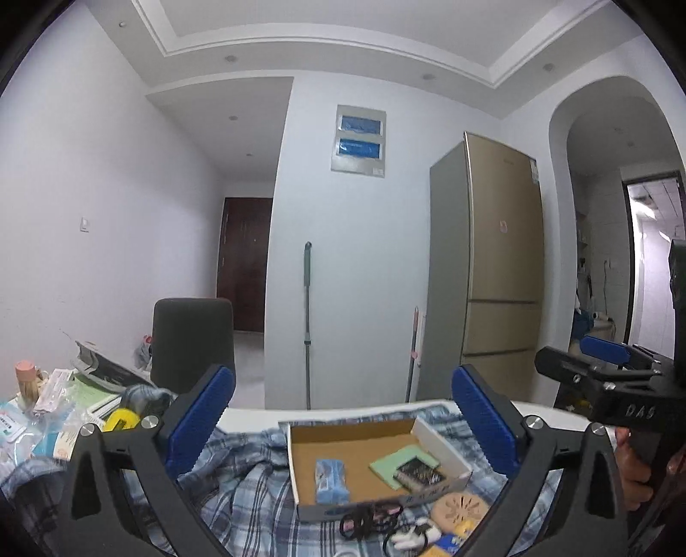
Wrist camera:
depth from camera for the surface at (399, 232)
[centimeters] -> Around 153.1 cm.
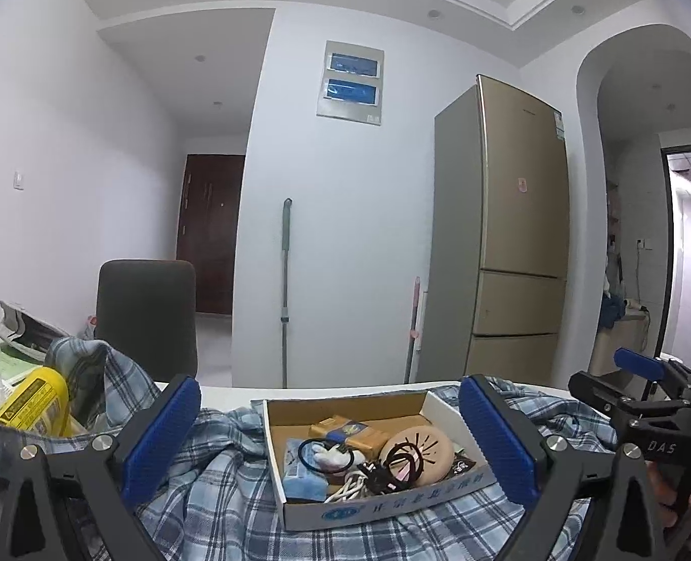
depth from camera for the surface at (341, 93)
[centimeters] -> Around 139.8 cm.
